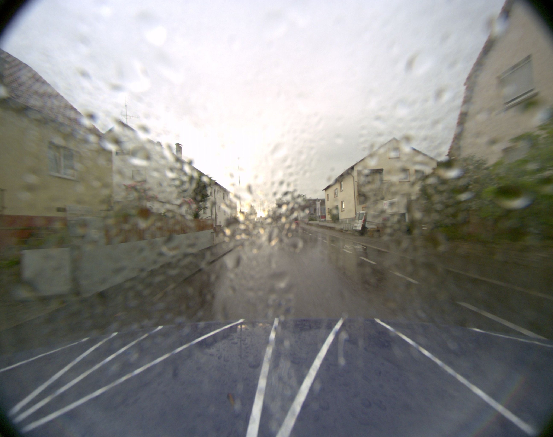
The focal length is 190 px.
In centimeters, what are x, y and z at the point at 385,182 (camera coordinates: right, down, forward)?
(1245, -445, 2246)

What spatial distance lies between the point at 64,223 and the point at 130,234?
5.13 meters

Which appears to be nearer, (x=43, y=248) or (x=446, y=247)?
(x=43, y=248)

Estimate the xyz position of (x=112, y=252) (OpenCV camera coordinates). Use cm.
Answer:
(-397, 78, 468)

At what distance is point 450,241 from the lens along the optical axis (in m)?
7.02

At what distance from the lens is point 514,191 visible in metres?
4.70

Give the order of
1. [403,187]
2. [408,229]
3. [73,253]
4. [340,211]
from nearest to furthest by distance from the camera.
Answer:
[73,253]
[408,229]
[403,187]
[340,211]

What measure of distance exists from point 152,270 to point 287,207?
5568cm

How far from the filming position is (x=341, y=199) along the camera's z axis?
27929 mm

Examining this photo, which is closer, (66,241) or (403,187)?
(66,241)

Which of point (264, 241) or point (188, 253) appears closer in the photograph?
point (188, 253)

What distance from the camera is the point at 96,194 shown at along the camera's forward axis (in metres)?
9.34

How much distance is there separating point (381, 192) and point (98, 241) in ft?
78.0

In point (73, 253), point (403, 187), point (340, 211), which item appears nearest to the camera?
point (73, 253)

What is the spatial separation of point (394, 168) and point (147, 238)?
24923 mm

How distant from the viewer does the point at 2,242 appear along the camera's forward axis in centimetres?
527

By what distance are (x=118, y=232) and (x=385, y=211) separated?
1742 cm

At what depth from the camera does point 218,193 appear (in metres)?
32.0

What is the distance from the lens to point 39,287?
3.82 meters

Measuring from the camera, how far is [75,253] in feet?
12.9

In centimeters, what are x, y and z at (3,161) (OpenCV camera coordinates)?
(-876, -188, 621)

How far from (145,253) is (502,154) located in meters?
13.0

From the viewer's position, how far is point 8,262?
4319 mm
